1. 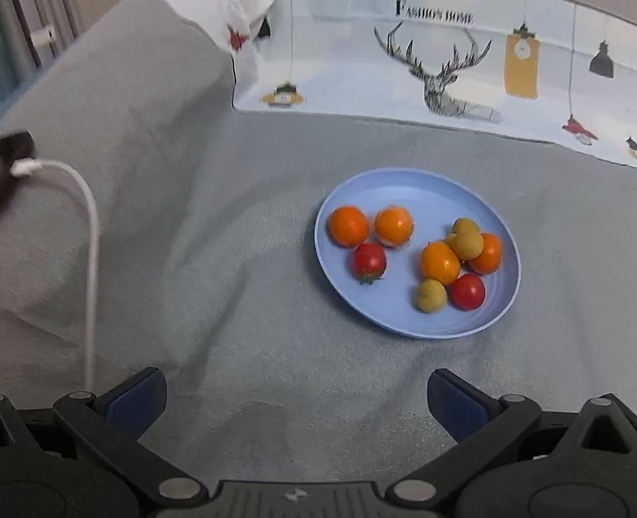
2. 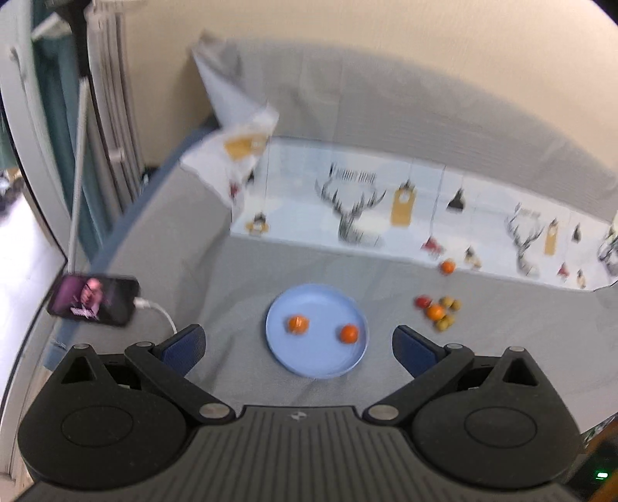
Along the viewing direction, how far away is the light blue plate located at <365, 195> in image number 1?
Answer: 15.8 inches.
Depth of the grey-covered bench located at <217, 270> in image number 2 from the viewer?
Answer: 23.4 inches.
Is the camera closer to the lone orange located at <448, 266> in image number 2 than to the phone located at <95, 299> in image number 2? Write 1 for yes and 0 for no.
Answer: 0
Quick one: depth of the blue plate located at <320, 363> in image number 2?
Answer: 19.6 inches.
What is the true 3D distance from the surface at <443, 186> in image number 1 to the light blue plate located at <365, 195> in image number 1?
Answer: 3.4 inches.
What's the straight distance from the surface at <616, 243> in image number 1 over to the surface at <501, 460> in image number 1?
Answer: 18.5 inches.
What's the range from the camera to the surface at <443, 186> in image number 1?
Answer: 16.1 inches.
